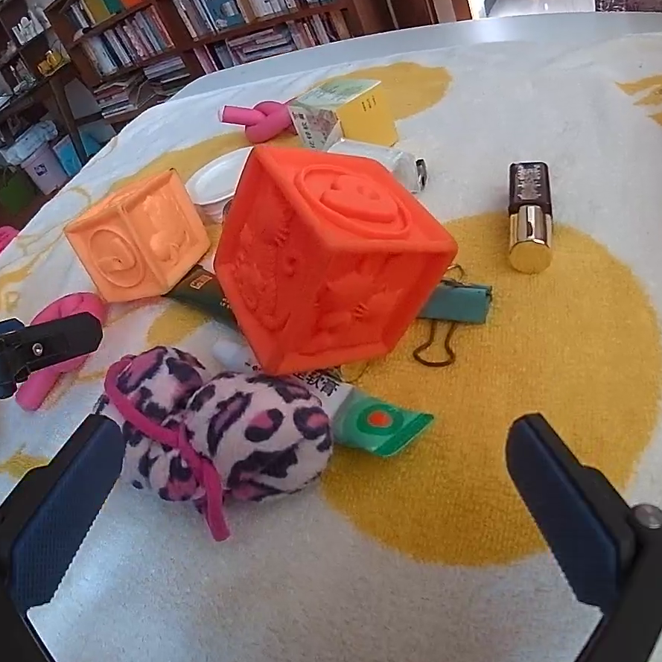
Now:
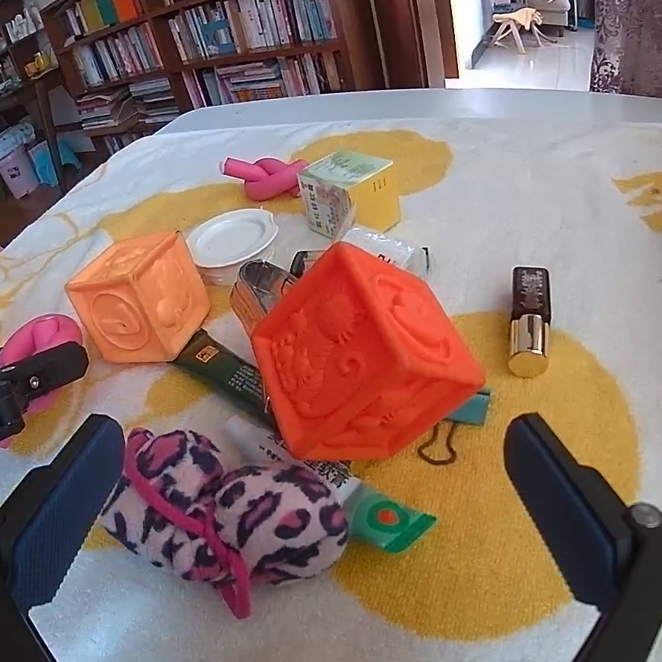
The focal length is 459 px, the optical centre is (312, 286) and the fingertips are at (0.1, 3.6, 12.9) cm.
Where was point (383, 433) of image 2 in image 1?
[363, 329]
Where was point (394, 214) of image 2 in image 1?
[391, 135]
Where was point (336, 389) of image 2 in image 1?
[288, 293]
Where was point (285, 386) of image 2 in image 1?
[248, 304]
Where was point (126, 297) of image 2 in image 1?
[119, 231]
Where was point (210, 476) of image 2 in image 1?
[186, 386]
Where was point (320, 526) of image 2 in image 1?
[294, 427]
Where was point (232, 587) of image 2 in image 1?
[208, 504]
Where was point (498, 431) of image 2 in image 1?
[503, 330]
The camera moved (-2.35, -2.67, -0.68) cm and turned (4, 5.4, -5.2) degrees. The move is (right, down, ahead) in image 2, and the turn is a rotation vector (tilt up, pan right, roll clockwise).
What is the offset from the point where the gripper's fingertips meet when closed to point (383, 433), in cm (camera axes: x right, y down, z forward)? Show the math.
Match in image 1: (363, 329)
Lens distortion: too large to triangulate
Depth by eye ≈ 14.6 cm
Right of the camera ≈ 2.4 cm
Down from the camera ≈ 4.9 cm
Offset = (right, down, depth) - fingertips = (2.4, 4.9, 14.6) - (0.1, 3.6, 12.9) = (2.3, 1.3, 1.7) cm
Between the fingers? maybe
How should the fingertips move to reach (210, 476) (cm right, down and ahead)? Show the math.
Match in image 1: (186, 386)
Lens distortion: large, but it has little effect on this depth
Corrected for the turn = (186, 386) rotated by (-4, -5.4, 5.2) degrees = (125, 409)
Parallax in x = 125 - 210 = -85 px
Pixels from centre = 125 - 312 = -187 px
Depth = (focal length × move right - pixels from centre × move ahead) / parallax = (459 × (-2.35) - (-187) × (-0.68)) / (-85) = (-1078.65 - 127.16) / (-85) = -1205.81 / (-85) = 14.2 cm
Right of the camera ≈ -3.4 cm
Down from the camera ≈ 6.4 cm
Offset = (right, down, depth) - fingertips = (-3.4, 6.4, 14.2) - (0.1, 3.6, 12.9) = (-3.5, 2.8, 1.3) cm
Between the fingers? no
